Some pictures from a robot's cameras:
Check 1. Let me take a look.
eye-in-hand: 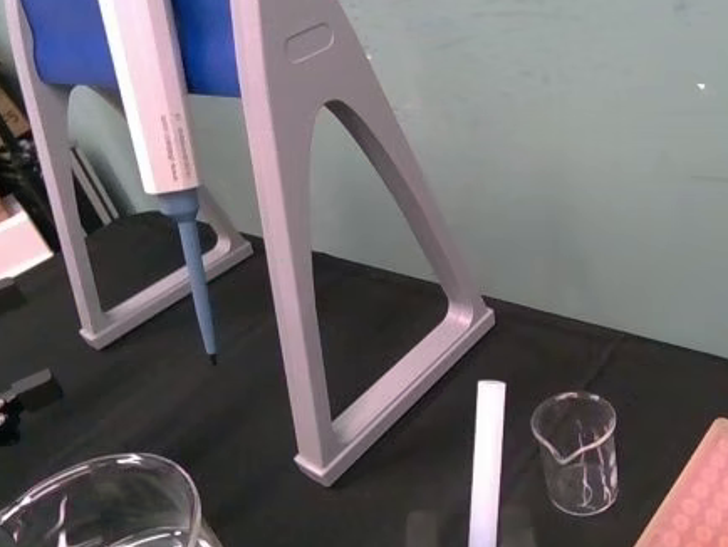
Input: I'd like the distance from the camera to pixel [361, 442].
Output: In camera coordinates, pixel [361, 442] has a depth of 0.382 m.
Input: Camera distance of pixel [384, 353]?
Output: In this image, the depth of pixel [384, 353] is roughly 0.463 m.
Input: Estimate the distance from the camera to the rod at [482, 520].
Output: Judging by eye, the rod at [482, 520] is 0.163 m from the camera.
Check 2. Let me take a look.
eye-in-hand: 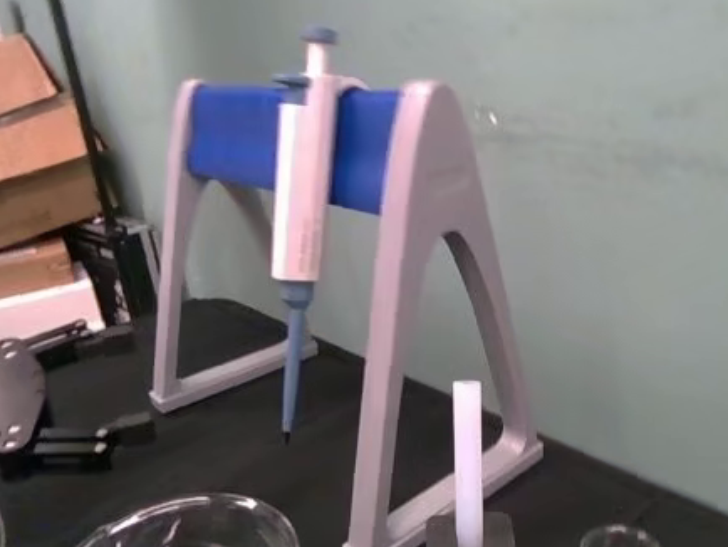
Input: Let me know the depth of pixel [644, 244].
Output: From the lens, pixel [644, 244] is about 0.671 m away.
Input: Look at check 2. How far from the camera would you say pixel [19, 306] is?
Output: The estimated depth of pixel [19, 306] from the camera is 1.621 m.
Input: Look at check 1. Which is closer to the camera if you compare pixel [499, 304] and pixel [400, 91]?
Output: Comparing pixel [499, 304] with pixel [400, 91], the nearer to the camera is pixel [499, 304].
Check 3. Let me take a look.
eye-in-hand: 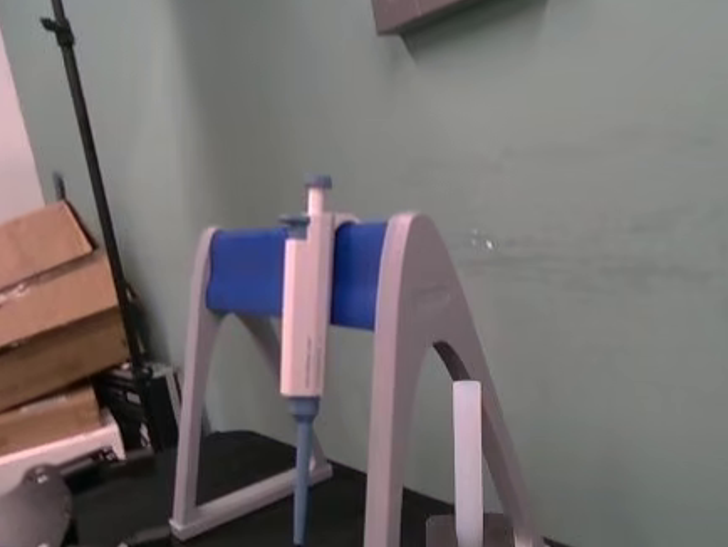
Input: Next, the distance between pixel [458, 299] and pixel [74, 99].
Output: Going straight from pixel [458, 299] to pixel [74, 99] covers 0.928 m.
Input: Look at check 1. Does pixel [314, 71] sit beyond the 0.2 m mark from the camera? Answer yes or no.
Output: yes
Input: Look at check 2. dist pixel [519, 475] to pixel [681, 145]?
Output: A string stretched from pixel [519, 475] to pixel [681, 145] would measure 0.366 m.
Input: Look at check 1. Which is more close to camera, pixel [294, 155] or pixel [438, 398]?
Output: Comparing pixel [294, 155] with pixel [438, 398], the nearer to the camera is pixel [294, 155].
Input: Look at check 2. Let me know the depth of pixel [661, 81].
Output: Looking through the camera, pixel [661, 81] is about 0.610 m away.
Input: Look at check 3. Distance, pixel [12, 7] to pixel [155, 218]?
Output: Pixel [12, 7] and pixel [155, 218] are 1.145 m apart.
